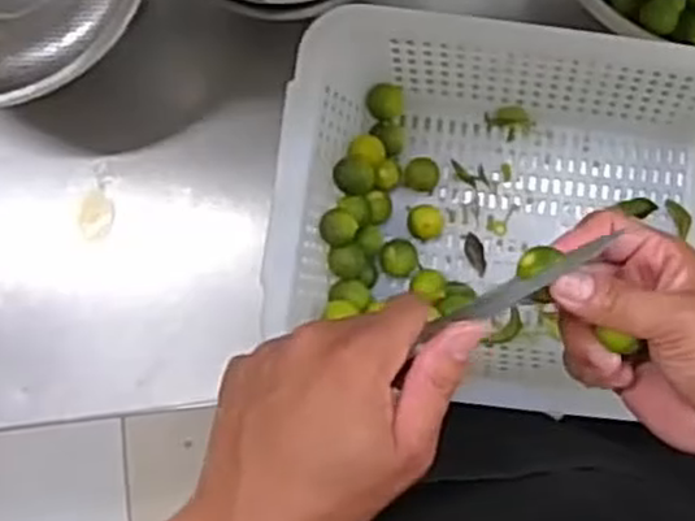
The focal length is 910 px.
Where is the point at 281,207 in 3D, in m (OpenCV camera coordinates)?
(-0.038, -0.033, 0.583)

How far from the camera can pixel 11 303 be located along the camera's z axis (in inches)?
27.91

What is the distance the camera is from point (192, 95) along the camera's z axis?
77.5cm

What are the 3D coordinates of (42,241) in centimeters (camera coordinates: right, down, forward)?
(-21.1, -1.5, 70.8)

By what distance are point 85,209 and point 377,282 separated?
0.218m

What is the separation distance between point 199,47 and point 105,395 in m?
0.279

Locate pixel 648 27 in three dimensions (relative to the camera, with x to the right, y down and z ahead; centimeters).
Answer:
(20.2, -15.7, 58.3)

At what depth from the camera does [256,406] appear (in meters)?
0.424

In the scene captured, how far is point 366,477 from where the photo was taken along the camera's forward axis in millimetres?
404

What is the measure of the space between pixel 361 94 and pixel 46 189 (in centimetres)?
23.9

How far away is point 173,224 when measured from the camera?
0.694 meters

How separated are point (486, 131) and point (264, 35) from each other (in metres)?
0.231

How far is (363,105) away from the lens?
25.50 inches

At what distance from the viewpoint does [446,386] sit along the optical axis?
414 millimetres

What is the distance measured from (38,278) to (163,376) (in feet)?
0.382

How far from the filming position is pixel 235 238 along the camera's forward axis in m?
0.682

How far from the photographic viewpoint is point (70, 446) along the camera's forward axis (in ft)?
4.900
